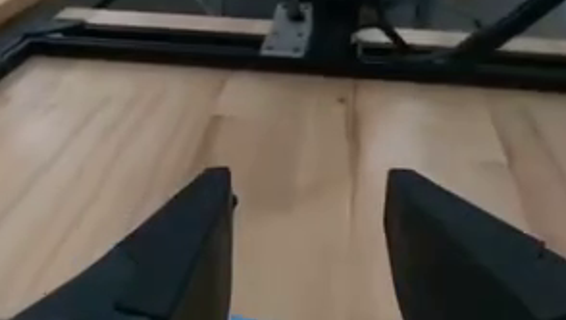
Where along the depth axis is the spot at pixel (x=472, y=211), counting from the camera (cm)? 9.0 centimetres
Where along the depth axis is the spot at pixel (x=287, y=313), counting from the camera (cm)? 40.1 centimetres
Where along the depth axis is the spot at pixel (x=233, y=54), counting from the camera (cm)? 73.2 centimetres
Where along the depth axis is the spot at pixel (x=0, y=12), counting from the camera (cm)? 80.5 centimetres
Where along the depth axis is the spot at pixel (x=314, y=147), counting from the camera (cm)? 58.2 centimetres
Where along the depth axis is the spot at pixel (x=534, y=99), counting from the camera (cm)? 68.8 centimetres
